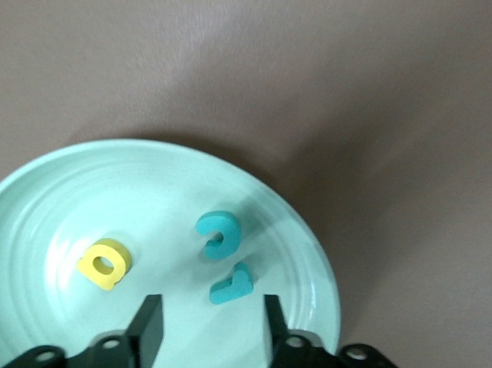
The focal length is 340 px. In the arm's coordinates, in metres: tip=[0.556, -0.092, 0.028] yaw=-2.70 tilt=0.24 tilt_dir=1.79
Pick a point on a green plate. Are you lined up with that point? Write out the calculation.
Green plate: at (139, 193)
Going straight down, the gripper lands at: (216, 285)
Offset right in the picture ≈ -0.038 m
Offset up in the picture ≈ 0.051 m
Picture right, in the arm's axes = (cos(yaw), sin(yaw)) = (cos(-2.70), sin(-2.70)) = (-0.904, -0.427)
Picture up, in the arm's axes = (-sin(yaw), cos(yaw)) = (0.427, -0.904)
Move = offset right · picture right + offset up · picture up = -0.038 · (-0.904, -0.427) + 0.051 · (0.427, -0.904) = (0.056, -0.030) m
New position = tip + move = (0.556, -0.092) + (0.056, -0.030) = (0.612, -0.122) m
Distance to move = √(0.056² + (-0.030)²) = 0.064 m
Lined up (within 0.02 m)? 0.064 ≥ 0.02, so no
